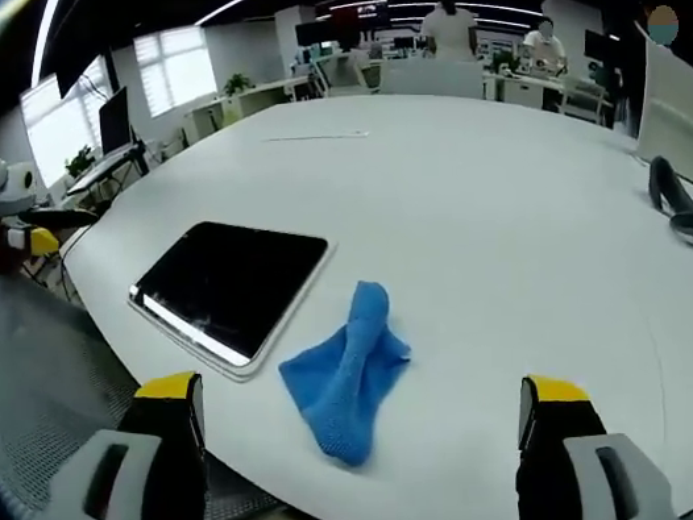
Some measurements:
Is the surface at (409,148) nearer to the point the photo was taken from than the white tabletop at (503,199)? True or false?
false

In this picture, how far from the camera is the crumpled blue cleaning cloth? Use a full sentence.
The estimated depth of the crumpled blue cleaning cloth from the camera is 5.9 inches.

